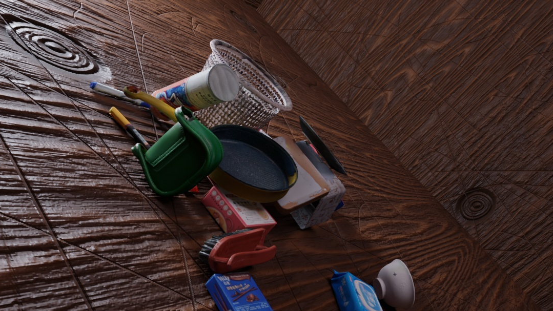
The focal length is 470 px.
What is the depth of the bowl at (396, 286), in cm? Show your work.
Edge pixels: (396, 258), (396, 308)
True span parallel to the image plane ≈ 11.6 cm
Span in the image = 308 - 258 = 50 px
Distance from the camera = focal length · true span / span in the image = 470 · 11.6 / 50 = 109.0 cm
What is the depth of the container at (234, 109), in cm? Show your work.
Edge pixels: (202, 111), (266, 111)
True span parallel to the image plane ≈ 16.4 cm
Span in the image = 266 - 202 = 64 px
Distance from the camera = focal length · true span / span in the image = 470 · 16.4 / 64 = 120.4 cm
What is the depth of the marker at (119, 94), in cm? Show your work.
Edge pixels: (89, 84), (149, 105)
True span parallel to the image plane ≈ 12.8 cm
Span in the image = √((149 - 89)² + (105 - 84)²) = 64 px
Distance from the camera = focal length · true span / span in the image = 470 · 12.8 / 64 = 94.0 cm
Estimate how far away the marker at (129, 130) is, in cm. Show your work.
Edge pixels: (110, 108), (149, 148)
True span parallel to the image plane ≈ 10.3 cm
Span in the image = √((149 - 110)² + (148 - 108)²) = 56 px
Distance from the camera = focal length · true span / span in the image = 470 · 10.3 / 56 = 86.4 cm
